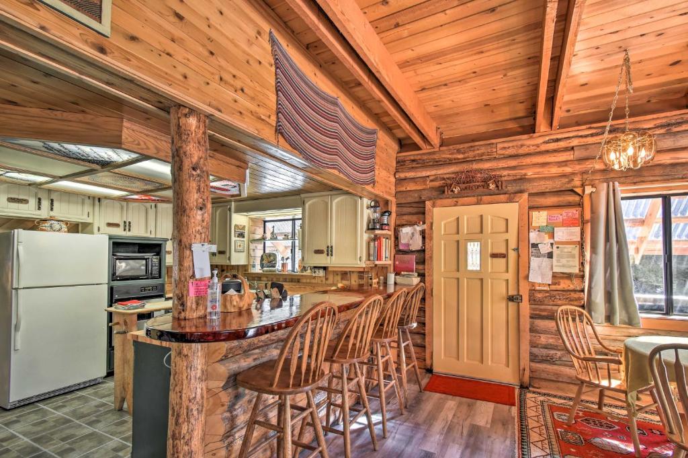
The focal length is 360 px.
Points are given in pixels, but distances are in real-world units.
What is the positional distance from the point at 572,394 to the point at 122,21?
14.8 feet

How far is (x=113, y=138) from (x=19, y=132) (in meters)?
0.47

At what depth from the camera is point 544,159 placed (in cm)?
384

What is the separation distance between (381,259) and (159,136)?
2739 millimetres

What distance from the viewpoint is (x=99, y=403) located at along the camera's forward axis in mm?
3391

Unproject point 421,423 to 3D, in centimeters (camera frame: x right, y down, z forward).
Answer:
(64, 159, 295)

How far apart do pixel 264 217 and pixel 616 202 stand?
448 centimetres

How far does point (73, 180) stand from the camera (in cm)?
318

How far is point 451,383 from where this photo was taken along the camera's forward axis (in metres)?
3.90

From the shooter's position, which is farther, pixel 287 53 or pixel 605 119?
pixel 605 119

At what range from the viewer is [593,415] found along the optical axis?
10.2 ft

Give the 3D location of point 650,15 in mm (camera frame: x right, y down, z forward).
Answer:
(2088, -1450, 2441)

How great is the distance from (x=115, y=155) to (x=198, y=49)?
1.15m

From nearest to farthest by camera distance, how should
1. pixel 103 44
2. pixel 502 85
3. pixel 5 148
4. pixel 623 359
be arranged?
pixel 103 44, pixel 5 148, pixel 623 359, pixel 502 85

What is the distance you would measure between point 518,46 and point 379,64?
3.64ft

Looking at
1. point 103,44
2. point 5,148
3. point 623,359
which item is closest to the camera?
point 103,44

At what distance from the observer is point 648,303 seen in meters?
3.66

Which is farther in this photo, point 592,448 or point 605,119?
point 605,119

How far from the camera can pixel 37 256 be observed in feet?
11.5

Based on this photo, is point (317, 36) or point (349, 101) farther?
point (349, 101)

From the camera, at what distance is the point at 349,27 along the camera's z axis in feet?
7.11

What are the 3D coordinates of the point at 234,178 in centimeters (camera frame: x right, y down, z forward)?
(-95, -44, 311)

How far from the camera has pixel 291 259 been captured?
5.45m
